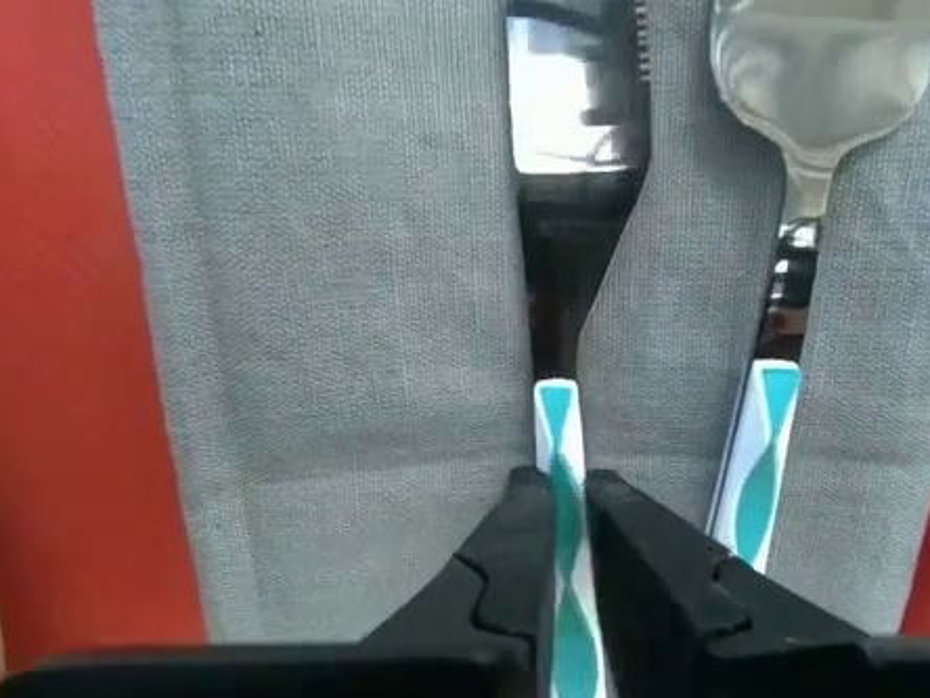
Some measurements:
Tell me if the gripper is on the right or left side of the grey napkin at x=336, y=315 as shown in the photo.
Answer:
right
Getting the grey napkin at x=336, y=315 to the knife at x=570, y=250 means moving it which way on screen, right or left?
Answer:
right
